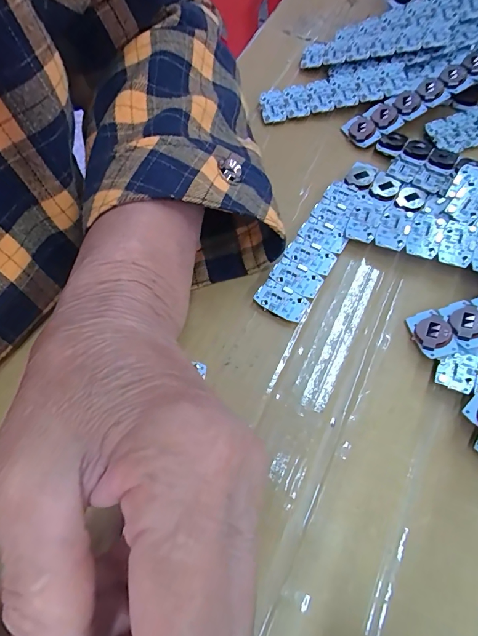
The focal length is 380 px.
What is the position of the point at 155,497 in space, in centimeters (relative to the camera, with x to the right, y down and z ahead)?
(-1.9, 4.1, 8.7)

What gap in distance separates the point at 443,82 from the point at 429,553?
0.977 feet

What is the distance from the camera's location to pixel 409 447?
0.626 ft

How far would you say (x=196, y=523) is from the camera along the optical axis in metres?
0.088

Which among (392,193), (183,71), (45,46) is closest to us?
(45,46)

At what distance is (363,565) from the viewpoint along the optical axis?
16.8cm

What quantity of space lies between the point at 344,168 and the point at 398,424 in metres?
0.178

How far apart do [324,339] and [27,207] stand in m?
0.172

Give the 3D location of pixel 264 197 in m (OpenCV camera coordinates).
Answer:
(0.014, -0.064, 0.202)

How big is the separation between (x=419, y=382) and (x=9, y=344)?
222mm

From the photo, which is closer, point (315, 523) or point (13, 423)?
point (13, 423)

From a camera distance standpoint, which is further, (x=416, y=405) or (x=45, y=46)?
(x=416, y=405)

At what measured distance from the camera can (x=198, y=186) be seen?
172mm

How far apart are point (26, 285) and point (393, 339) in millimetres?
203

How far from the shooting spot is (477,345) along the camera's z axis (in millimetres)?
198

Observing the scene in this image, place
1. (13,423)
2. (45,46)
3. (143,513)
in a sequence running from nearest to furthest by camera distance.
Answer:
(143,513) < (13,423) < (45,46)

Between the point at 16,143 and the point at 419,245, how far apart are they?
0.715 feet

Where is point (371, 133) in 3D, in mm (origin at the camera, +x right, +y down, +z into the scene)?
(95, -133, 273)

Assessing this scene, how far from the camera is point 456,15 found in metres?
0.289

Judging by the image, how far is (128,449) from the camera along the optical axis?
95 millimetres

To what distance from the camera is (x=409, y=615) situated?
0.162 metres

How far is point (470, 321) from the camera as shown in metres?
0.201

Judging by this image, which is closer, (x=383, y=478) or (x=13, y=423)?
(x=13, y=423)
